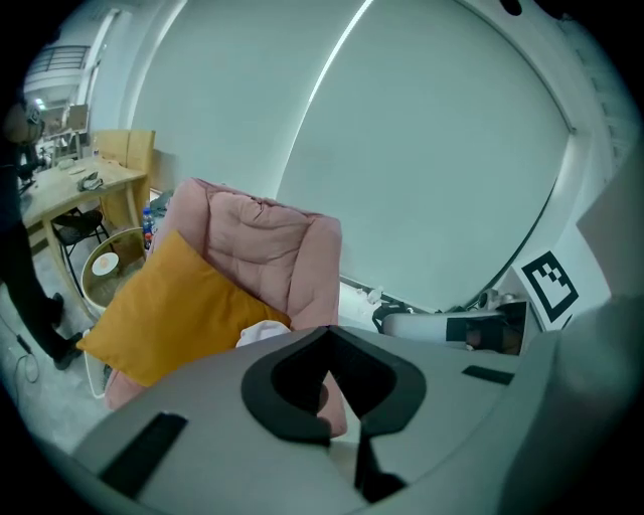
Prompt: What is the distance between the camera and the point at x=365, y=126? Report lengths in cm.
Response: approximately 55.3 cm

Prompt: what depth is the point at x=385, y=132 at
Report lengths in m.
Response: approximately 0.552 m

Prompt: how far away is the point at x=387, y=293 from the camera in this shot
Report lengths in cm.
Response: approximately 98.9 cm

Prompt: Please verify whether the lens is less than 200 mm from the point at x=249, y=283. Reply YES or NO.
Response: NO

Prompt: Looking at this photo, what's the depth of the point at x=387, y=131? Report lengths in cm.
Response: approximately 54.8 cm

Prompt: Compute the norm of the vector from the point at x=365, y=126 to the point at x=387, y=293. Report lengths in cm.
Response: approximately 98.7 cm

